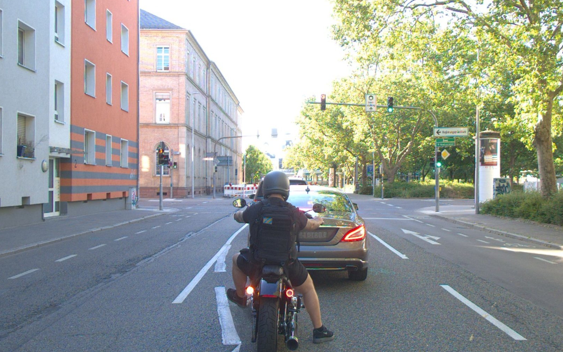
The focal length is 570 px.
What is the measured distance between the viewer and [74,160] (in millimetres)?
22393

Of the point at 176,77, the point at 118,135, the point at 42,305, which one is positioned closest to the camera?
the point at 42,305

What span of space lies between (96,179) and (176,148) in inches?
937

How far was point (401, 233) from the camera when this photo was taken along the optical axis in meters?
17.2

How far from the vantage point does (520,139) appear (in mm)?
21567

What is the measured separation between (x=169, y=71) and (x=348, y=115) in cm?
1971

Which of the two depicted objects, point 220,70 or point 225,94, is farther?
point 225,94

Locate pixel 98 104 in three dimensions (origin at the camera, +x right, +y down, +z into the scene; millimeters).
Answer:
(-7991, -2996, 25065)

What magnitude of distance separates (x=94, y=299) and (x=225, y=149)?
219 ft

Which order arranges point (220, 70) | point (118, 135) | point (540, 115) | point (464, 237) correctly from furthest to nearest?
1. point (220, 70)
2. point (118, 135)
3. point (540, 115)
4. point (464, 237)

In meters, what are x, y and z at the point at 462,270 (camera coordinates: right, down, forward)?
(3.26, 1.61, 10.07)

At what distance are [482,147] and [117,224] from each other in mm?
20986

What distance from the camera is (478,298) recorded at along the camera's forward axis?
7507 mm

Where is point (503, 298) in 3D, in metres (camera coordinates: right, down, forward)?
(3.00, 1.58, 7.53)

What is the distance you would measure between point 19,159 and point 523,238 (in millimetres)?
15501

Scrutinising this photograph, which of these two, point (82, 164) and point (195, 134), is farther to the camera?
point (195, 134)

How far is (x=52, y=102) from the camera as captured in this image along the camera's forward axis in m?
20.5

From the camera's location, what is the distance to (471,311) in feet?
22.0

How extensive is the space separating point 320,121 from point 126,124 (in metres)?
47.2

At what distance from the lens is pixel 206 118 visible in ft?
197

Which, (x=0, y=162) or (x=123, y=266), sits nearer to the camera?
(x=123, y=266)

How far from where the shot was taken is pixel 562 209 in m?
18.3

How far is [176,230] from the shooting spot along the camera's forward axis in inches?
723
